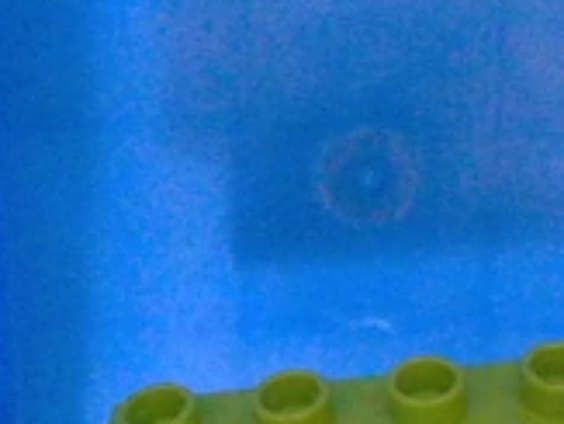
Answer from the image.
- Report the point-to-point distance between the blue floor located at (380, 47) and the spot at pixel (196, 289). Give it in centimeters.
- 5.1 cm
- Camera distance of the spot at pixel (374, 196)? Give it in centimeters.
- 14.4 cm
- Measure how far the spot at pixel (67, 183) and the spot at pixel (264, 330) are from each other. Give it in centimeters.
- 4.1 cm
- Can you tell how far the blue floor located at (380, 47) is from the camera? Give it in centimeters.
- 14.0 cm
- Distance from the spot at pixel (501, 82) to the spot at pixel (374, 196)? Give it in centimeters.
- 2.8 cm
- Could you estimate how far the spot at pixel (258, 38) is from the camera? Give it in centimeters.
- 14.2 cm
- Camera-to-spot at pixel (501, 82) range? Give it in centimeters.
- 13.8 cm
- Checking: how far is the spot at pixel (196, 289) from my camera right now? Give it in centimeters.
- 15.0 cm
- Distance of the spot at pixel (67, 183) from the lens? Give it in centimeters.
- 14.9 cm
